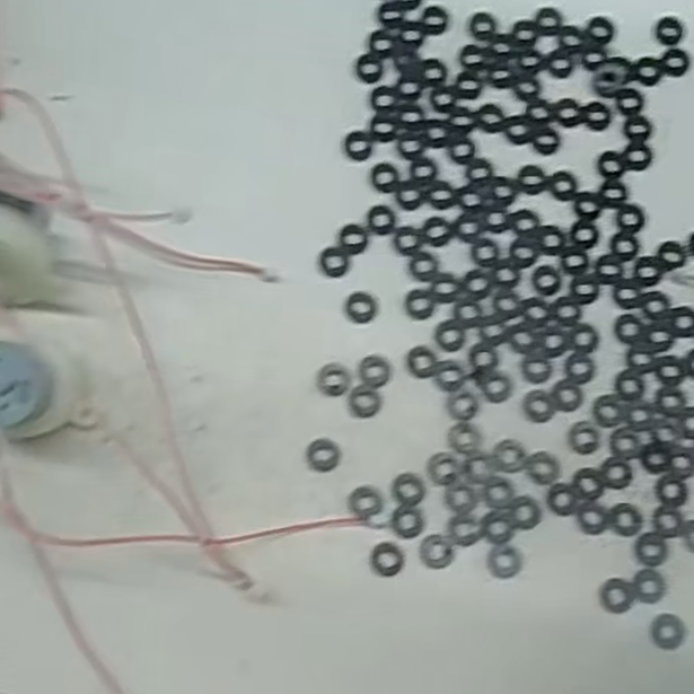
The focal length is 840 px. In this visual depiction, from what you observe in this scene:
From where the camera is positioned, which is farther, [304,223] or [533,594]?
[304,223]

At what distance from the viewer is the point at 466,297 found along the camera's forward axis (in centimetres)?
28.3

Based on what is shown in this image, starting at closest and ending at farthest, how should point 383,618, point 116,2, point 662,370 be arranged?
point 383,618, point 662,370, point 116,2

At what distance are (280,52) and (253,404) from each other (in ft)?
0.41

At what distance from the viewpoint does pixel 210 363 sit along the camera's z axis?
10.65 inches

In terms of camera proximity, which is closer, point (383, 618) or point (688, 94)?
point (383, 618)

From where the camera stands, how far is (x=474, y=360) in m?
0.28

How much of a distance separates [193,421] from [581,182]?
0.15 metres

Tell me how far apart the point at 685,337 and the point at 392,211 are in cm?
10.5

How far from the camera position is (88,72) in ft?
0.98

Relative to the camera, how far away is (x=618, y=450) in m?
0.27

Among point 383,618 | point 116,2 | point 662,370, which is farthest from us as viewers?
point 116,2

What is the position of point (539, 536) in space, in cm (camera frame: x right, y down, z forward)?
(6.0, 6.0, 25.9)

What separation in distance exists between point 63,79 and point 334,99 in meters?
0.09

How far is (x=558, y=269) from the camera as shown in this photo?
287mm

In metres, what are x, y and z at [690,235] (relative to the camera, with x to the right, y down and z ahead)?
(0.115, -0.036, 0.293)

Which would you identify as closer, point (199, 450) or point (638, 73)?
point (199, 450)

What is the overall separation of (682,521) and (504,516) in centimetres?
5.6

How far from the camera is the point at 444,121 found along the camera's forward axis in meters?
0.30

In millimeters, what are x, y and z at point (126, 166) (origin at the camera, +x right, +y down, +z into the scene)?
(-73, -58, 287)

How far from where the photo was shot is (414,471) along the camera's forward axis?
26.4 centimetres

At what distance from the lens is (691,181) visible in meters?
0.30

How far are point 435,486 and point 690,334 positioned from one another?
100 mm
